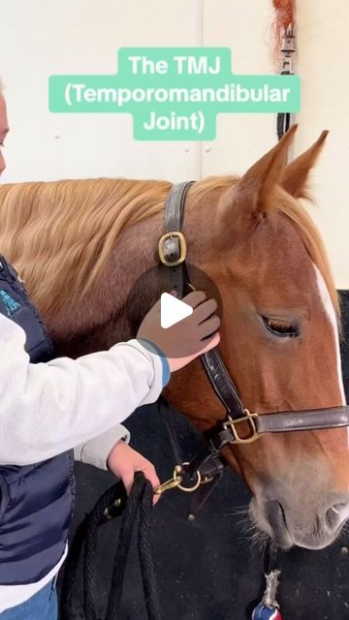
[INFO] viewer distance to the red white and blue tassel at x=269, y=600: 134.9 cm
